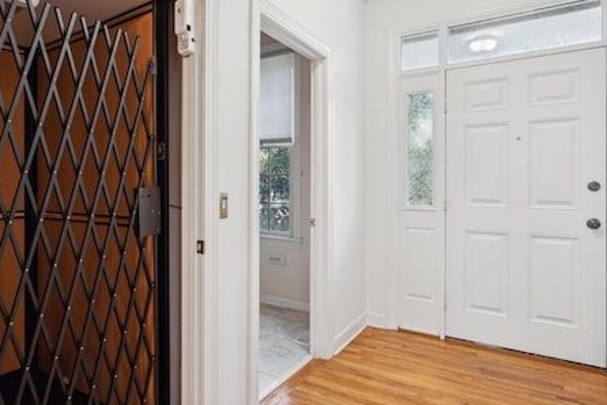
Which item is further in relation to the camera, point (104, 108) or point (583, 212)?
point (583, 212)

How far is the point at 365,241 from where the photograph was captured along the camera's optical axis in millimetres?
3475

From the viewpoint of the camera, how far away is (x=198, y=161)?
1635mm

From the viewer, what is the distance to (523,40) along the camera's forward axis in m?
3.02

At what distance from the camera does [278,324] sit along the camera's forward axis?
3.52 metres

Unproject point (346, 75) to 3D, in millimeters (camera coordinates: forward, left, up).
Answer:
(3083, -304, 950)

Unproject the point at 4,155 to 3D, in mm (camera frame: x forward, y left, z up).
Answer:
(2042, 1628, 254)

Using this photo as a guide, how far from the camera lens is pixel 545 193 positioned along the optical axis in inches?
118

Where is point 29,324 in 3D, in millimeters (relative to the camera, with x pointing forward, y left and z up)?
(2046, 1454, -647)

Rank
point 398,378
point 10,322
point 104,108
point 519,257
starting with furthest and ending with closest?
1. point 519,257
2. point 398,378
3. point 104,108
4. point 10,322

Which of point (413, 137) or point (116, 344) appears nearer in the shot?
point (116, 344)

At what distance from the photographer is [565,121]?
292 centimetres

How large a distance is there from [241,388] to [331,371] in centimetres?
86

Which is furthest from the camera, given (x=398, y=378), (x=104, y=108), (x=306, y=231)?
(x=306, y=231)

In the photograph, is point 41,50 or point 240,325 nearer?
point 41,50

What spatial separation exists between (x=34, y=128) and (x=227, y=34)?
0.92 metres

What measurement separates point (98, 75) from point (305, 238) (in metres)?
2.74

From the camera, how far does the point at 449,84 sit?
3.18 metres

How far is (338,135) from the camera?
293 centimetres

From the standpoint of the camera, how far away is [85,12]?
176 cm

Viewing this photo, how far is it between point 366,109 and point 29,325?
2.79 meters

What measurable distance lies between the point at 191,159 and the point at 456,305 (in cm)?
243

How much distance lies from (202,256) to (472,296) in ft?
7.50
